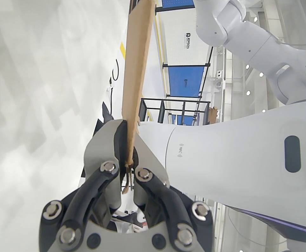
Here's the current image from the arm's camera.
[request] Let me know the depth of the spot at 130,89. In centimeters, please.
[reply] 11 cm
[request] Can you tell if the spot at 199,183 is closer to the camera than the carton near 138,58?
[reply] No
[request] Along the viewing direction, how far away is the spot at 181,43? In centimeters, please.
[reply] 342 cm
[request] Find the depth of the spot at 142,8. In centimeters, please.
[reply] 8 cm
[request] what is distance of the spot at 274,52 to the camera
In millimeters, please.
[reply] 434 mm
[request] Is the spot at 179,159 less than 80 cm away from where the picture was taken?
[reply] Yes
